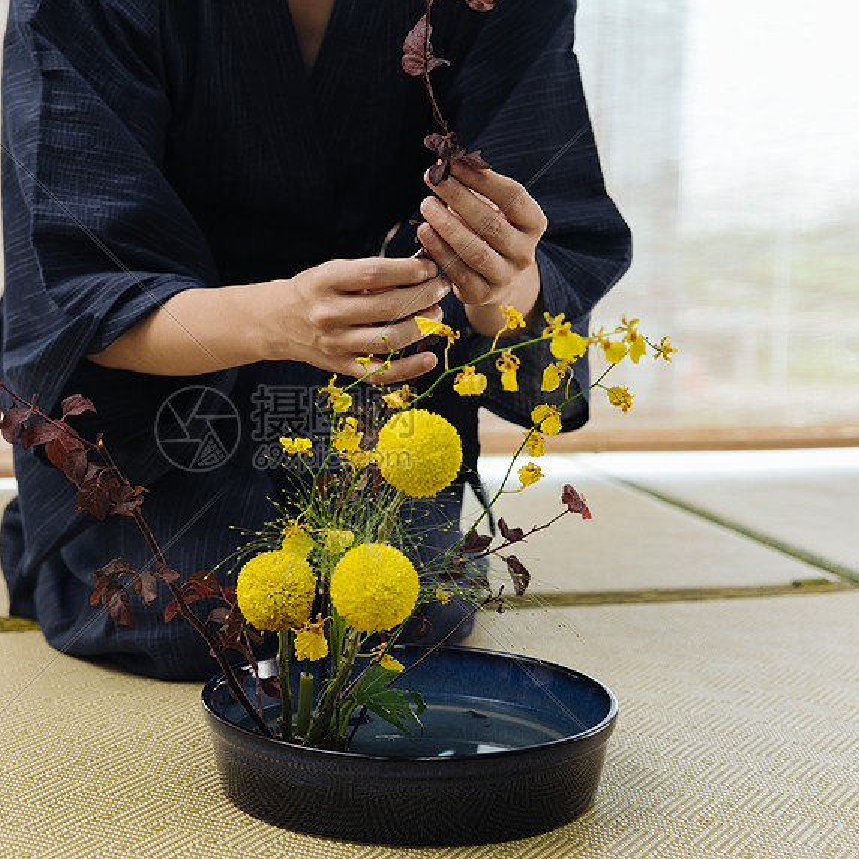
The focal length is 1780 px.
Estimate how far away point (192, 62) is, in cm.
174.1
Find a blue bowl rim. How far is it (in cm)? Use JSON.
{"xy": [436, 759], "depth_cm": 123.6}
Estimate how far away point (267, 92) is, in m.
1.738
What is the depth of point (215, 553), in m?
1.729
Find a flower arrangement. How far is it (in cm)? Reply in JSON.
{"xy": [330, 531], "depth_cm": 126.3}
